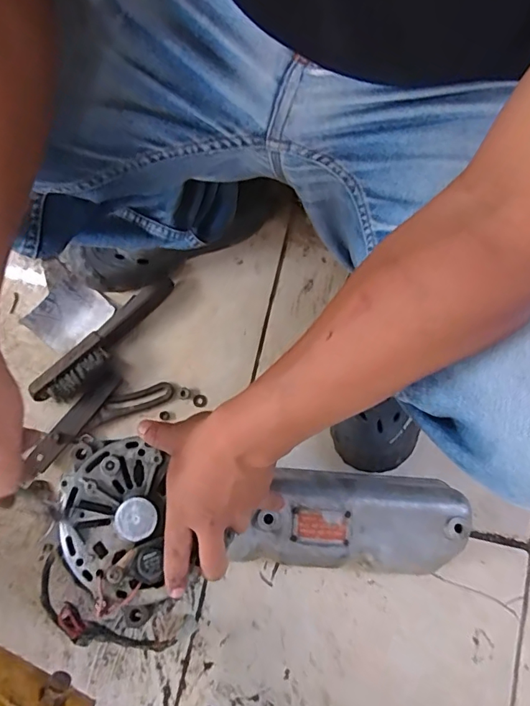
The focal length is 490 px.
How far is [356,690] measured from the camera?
0.608 metres

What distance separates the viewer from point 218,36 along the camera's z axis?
35.2 cm

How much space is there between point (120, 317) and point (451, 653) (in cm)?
61.2

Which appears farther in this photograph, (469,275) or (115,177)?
(115,177)

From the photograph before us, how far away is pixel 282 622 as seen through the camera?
62.3 centimetres

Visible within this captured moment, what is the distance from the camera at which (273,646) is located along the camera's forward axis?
619 mm

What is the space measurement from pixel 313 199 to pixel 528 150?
0.772 ft

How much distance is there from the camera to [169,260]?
0.682 meters

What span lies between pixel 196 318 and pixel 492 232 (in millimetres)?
517

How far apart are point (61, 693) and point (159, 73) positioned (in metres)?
0.567

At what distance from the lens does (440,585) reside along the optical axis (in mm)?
633

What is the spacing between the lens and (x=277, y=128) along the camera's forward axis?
0.381m

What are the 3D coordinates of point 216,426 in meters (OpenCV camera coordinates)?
(-0.033, 0.050, 0.335)

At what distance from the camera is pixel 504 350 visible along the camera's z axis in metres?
0.256

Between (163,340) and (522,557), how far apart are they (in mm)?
561

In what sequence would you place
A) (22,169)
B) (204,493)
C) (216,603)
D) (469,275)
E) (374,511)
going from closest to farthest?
(469,275) → (22,169) → (204,493) → (374,511) → (216,603)

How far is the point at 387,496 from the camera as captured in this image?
1.901 feet

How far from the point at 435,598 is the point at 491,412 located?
48.6 centimetres

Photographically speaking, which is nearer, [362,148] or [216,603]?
[362,148]

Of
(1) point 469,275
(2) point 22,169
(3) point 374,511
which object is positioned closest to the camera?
(1) point 469,275

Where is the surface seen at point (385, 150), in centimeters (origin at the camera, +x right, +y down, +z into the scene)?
(8.6, -14.6, 35.2)

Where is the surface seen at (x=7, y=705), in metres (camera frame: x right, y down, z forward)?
(-0.238, 0.326, 0.453)
